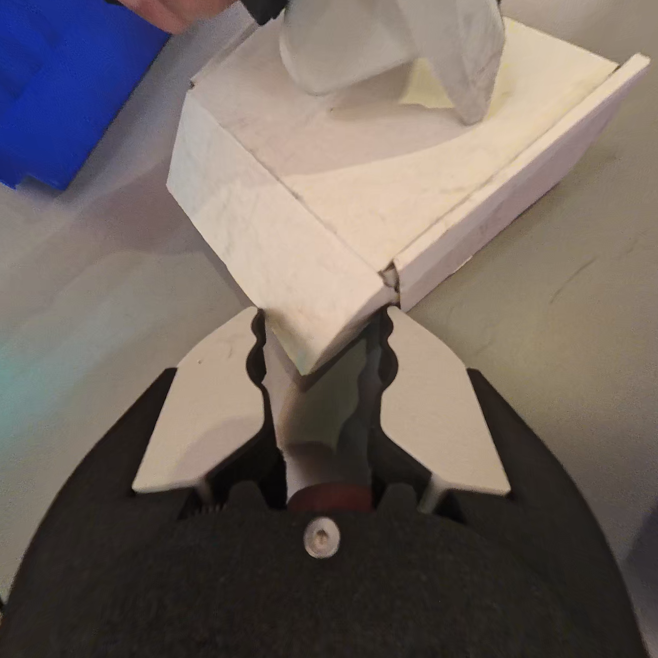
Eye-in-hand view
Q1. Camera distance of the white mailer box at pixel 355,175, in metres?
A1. 0.115 metres

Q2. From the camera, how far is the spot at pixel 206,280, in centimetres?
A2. 18.6 centimetres

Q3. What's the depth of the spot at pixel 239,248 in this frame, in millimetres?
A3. 142 millimetres

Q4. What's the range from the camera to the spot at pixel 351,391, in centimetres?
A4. 14.5 centimetres

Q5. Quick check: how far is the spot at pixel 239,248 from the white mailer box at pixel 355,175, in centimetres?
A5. 6.3 centimetres

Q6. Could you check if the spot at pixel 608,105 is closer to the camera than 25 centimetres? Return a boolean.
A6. true

